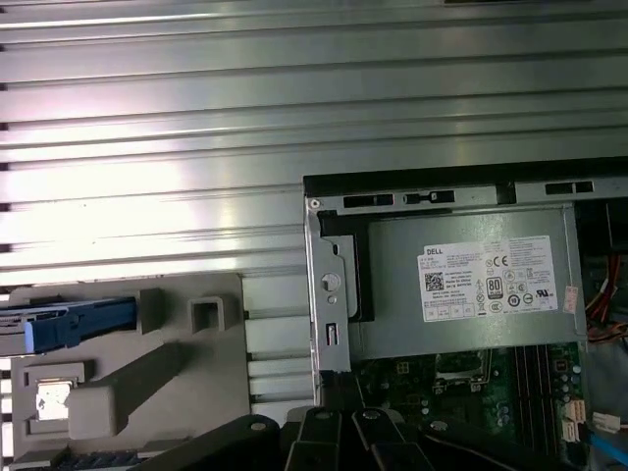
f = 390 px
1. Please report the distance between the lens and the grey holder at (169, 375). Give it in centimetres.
From the viewpoint of this photo, the grey holder at (169, 375) is 33.6 cm away.
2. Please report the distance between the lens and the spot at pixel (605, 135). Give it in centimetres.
From the viewpoint of this photo, the spot at pixel (605, 135) is 38.7 cm away.
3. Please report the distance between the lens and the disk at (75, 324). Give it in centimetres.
From the viewpoint of this photo, the disk at (75, 324) is 23.9 cm away.
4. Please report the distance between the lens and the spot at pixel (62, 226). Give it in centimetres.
From the viewpoint of this photo, the spot at pixel (62, 226) is 37.0 cm away.
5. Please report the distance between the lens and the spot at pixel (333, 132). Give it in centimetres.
From the viewpoint of this photo, the spot at pixel (333, 132) is 38.0 cm away.
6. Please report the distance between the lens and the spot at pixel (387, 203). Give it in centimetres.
From the viewpoint of this photo, the spot at pixel (387, 203) is 20.9 cm away.
